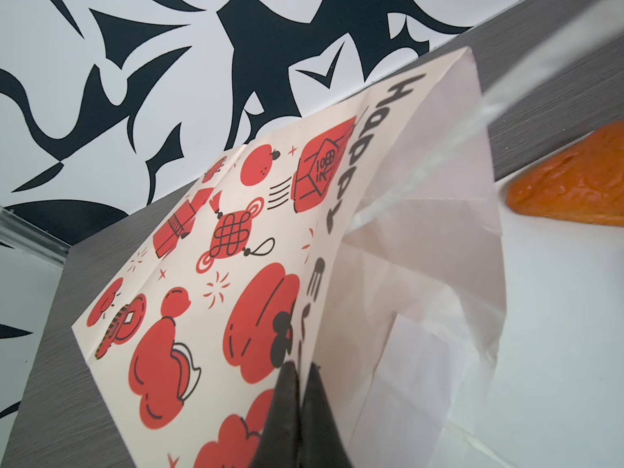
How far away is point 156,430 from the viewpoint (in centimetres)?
12.5

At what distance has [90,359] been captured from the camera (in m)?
0.180

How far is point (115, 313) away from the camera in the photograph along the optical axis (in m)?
0.193

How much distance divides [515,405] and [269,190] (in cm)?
21.8

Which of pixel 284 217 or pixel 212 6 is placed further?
pixel 212 6

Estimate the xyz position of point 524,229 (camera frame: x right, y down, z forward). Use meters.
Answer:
(0.191, -0.004, 0.259)

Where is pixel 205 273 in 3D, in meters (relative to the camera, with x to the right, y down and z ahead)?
(-0.066, 0.023, 0.166)

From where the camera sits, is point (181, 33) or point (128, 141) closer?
point (181, 33)

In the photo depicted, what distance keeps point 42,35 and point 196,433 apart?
18.35 inches

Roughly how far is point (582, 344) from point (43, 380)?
57.9 cm

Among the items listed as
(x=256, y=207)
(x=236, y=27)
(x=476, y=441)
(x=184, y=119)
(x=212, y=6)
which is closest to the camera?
(x=256, y=207)

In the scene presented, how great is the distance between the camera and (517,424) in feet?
0.648

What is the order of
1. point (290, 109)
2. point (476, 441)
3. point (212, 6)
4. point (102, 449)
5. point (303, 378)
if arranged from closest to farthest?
1. point (303, 378)
2. point (476, 441)
3. point (102, 449)
4. point (212, 6)
5. point (290, 109)

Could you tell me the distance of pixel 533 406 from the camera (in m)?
0.200

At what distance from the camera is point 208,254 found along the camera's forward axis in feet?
0.577

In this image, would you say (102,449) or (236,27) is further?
(236,27)

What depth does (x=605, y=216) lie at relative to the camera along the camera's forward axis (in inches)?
9.03

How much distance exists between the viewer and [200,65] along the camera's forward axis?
1.274ft

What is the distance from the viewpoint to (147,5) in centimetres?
32.5

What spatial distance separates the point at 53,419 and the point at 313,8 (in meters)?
0.602

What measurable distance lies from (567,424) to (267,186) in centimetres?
24.1

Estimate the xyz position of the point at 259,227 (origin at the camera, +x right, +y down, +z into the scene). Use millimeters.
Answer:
(-31, -4, 159)

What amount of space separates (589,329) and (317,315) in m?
0.240
